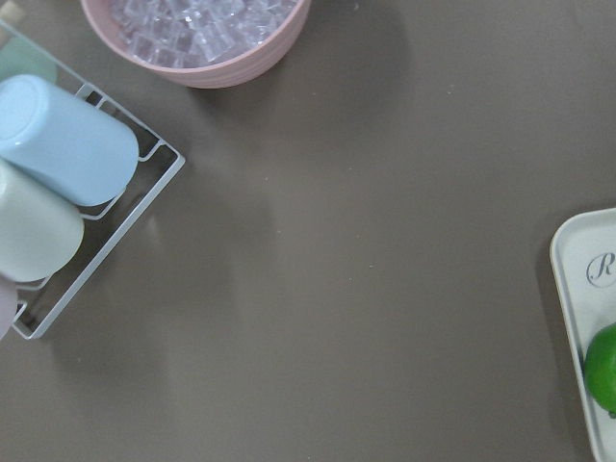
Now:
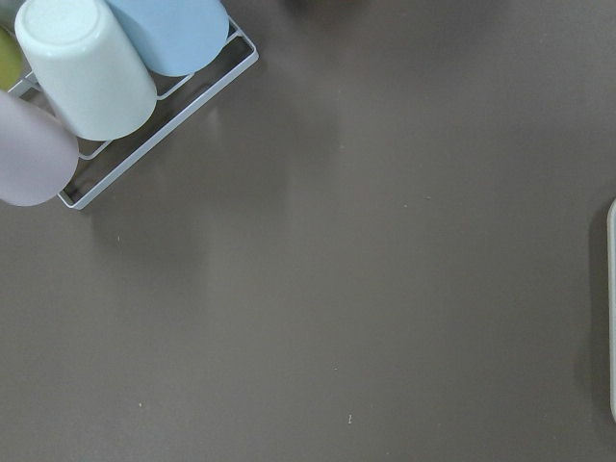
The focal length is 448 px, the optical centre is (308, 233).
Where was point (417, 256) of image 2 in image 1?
[370, 325]
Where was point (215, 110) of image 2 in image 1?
[152, 217]
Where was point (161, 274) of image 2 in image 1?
[124, 389]
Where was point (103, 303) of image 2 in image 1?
[73, 428]
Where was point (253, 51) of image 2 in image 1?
[178, 156]
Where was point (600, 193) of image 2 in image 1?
[538, 230]
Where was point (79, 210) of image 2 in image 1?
[38, 339]
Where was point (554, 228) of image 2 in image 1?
[500, 272]
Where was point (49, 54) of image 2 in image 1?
out of view
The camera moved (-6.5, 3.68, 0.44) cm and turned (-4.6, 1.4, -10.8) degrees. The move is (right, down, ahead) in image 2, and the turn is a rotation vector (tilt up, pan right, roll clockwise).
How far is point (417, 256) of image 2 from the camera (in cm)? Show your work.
In image 1: (370, 325)
Lens distortion: small
Without the rotation = (370, 325) rotated by (4.6, -1.4, 10.8) degrees = (343, 297)
Parallax in x = 343 − 417 = -74 px
Pixels from centre = 343 − 308 = 35 px
Depth = (focal length × move right − pixels from centre × move ahead) / parallax = (448 × (-6.5) − 35 × 0.44) / (-74) = (-2912 − 15.4) / (-74) = -2927.4 / (-74) = 39.6 cm
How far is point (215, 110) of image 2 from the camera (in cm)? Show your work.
In image 1: (152, 217)
Lens distortion: small
Without the rotation = (152, 217) rotated by (4.6, -1.4, 10.8) degrees = (148, 150)
Parallax in x = 148 − 215 = -67 px
Pixels from centre = 148 − 308 = -160 px
Depth = (focal length × move right − pixels from centre × move ahead) / parallax = (448 × (-6.5) − (-160) × 0.44) / (-67) = (-2912 − (-70.4)) / (-67) = -2841.6 / (-67) = 42.4 cm
